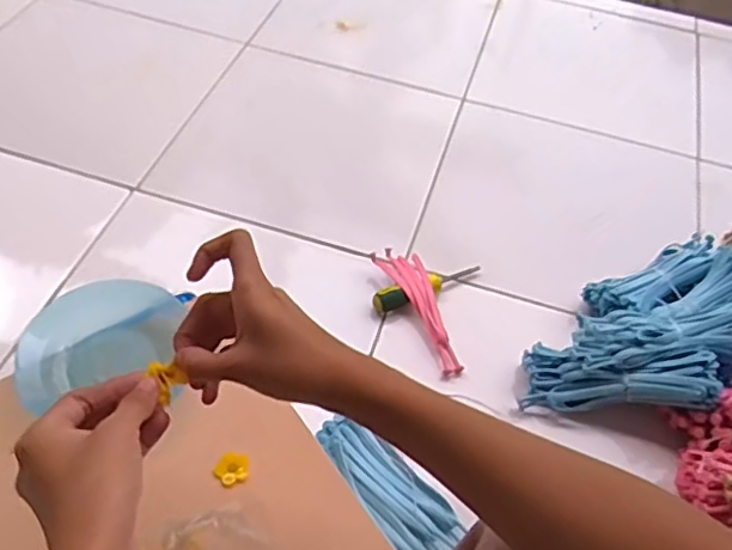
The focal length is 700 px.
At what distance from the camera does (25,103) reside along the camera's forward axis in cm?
111.4

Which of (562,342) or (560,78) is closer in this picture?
(562,342)

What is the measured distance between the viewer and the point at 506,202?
4.806 feet

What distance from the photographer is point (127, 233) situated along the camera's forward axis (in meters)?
0.91

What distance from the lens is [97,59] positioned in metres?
1.16

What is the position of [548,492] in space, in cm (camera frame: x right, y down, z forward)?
(8.2, 9.8, 31.4)

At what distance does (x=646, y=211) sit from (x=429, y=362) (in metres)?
0.56

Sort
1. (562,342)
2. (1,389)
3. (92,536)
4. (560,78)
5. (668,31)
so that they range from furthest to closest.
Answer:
1. (560,78)
2. (668,31)
3. (562,342)
4. (1,389)
5. (92,536)

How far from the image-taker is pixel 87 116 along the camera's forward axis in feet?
3.72

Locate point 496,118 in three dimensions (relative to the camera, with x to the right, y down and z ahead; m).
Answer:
(0.252, -0.301, 1.342)

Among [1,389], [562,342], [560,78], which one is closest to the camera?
[1,389]

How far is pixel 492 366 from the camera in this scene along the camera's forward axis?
0.83 metres

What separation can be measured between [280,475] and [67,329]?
0.19 metres

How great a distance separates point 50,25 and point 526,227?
0.97 m

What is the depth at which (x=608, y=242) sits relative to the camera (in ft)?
4.29

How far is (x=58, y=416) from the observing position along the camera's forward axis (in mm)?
358

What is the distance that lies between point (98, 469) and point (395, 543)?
0.43 meters

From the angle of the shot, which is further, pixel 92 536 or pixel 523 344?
pixel 523 344

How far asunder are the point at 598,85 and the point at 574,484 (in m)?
1.22

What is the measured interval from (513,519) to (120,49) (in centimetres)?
108.8

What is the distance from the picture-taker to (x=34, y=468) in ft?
1.11

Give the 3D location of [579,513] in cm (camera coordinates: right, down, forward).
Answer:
(9.4, 10.5, 30.5)
